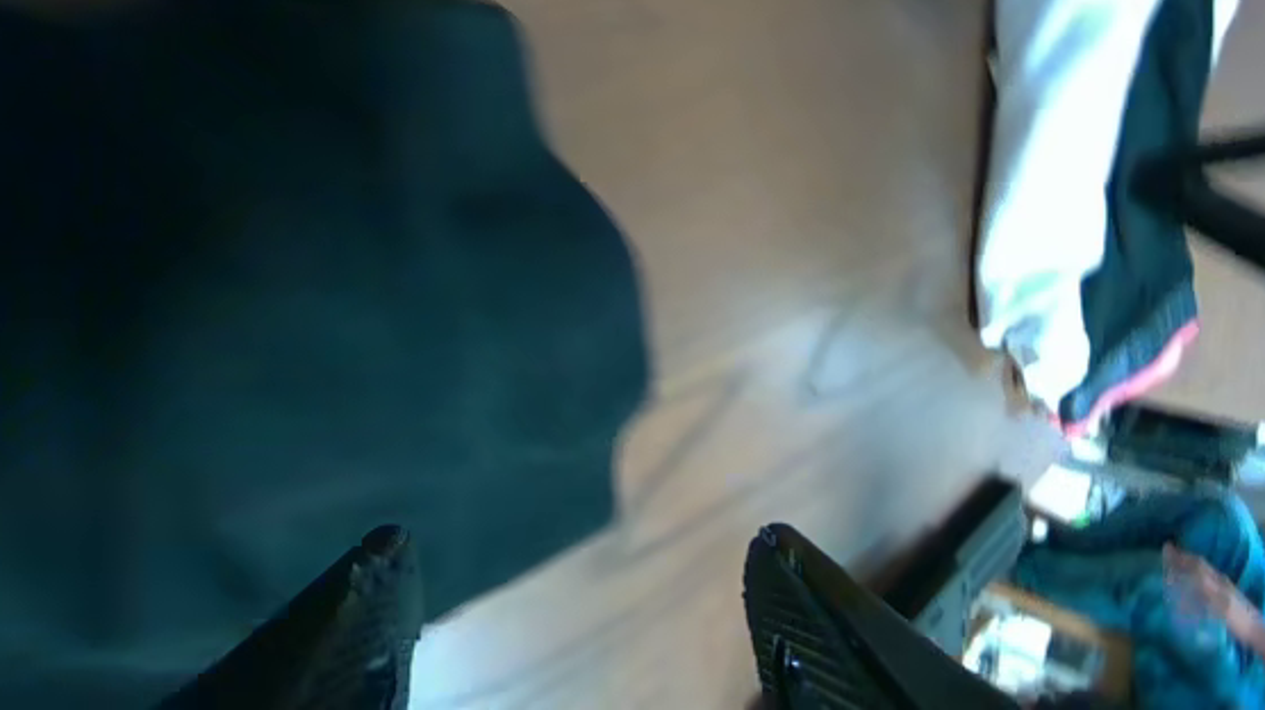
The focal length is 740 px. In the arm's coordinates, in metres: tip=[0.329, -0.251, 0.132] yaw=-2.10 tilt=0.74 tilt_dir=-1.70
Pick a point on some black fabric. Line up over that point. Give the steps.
Black fabric: at (249, 303)
Spot straight below the gripper: (353, 416)
Offset right in the picture ≈ -0.018 m
Offset up in the picture ≈ 0.024 m
Picture right, in the arm's axes = (cos(yaw), sin(yaw)) = (cos(-2.10), sin(-2.10)) = (-0.505, -0.863)
Picture up, in the arm's axes = (-sin(yaw), cos(yaw)) = (0.863, -0.505)
Move = offset right * picture right + offset up * picture up = -0.018 * (-0.505, -0.863) + 0.024 * (0.863, -0.505) = (0.030, 0.003) m
Target = tip + move = (0.329, -0.251) + (0.030, 0.003) = (0.359, -0.248) m
Distance to move = sqrt(0.030^2 + 0.003^2) = 0.030 m
Lined up to begin with (within 0.02 m)? 0.030 >= 0.02, so no
